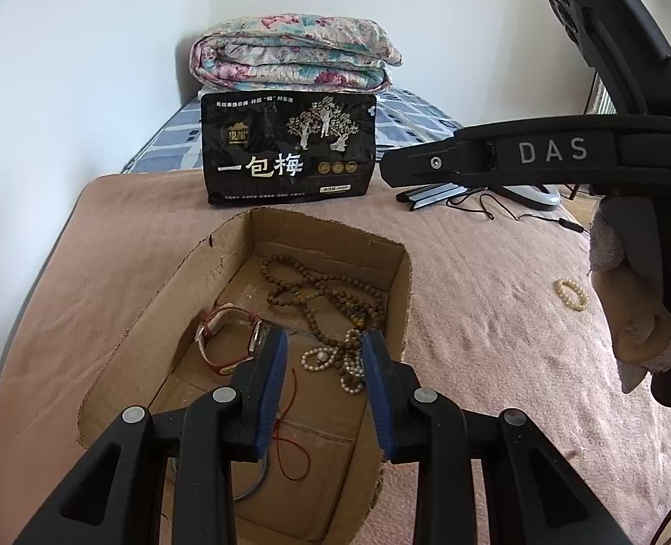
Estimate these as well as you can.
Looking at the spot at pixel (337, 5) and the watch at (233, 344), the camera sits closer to the watch at (233, 344).
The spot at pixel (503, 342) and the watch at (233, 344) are 26.3 cm apart.
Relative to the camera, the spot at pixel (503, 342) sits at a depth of 27.6 cm.
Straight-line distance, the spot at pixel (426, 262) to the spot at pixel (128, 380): 32.2 cm.
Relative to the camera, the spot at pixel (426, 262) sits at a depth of 34.9 cm.
